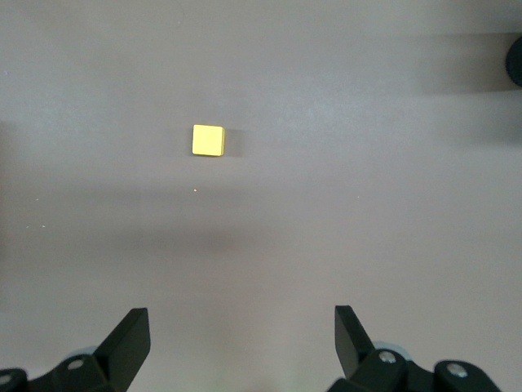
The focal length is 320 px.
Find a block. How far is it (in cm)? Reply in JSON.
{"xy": [209, 136], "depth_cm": 54.2}
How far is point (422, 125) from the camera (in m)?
0.576
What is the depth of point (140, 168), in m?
0.606
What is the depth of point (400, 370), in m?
0.097
